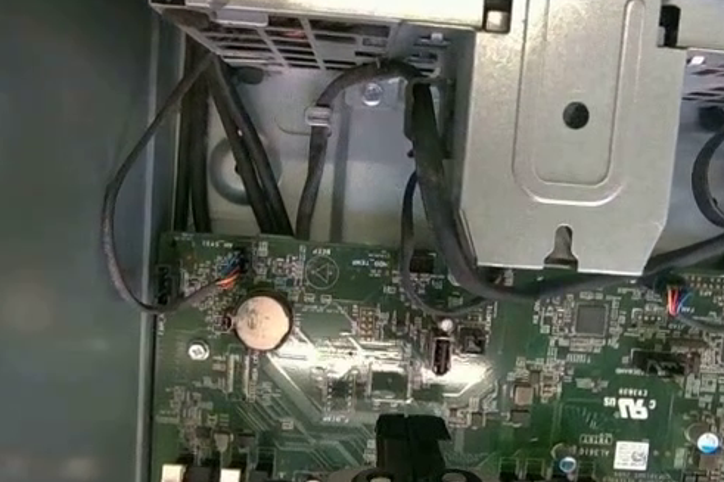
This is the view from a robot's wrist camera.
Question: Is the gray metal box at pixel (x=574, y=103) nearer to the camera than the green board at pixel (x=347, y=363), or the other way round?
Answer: The gray metal box

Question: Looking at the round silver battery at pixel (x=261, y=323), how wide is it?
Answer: About 21mm

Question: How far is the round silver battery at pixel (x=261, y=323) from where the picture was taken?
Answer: About 214mm

